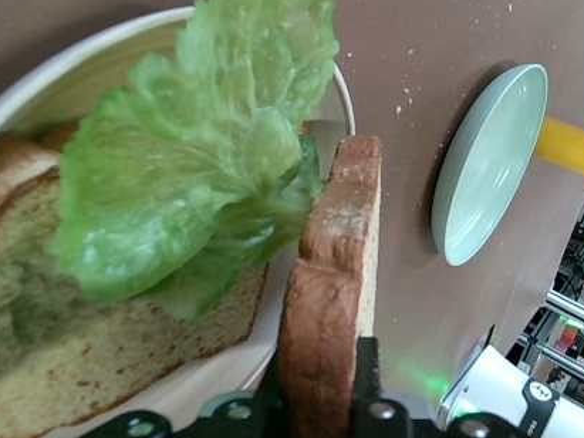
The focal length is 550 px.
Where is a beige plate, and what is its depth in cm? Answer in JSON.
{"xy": [57, 93], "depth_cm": 16.1}
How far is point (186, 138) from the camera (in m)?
0.14
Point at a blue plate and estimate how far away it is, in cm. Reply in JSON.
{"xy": [492, 145], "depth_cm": 53.7}
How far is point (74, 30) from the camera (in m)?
0.16
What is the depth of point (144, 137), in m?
0.14
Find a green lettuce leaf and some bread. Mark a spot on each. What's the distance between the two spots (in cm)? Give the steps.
Green lettuce leaf: at (192, 142), depth ≈ 14.7 cm
Bread: at (9, 359), depth ≈ 15.9 cm
Difference in the image plane ≈ 8.5 cm
Depth difference = 15.9 − 14.7 = 1.2 cm
Total distance = √(difference in the image plane² + depth difference²) = √(8.5² + 1.2²) = 8.6 cm
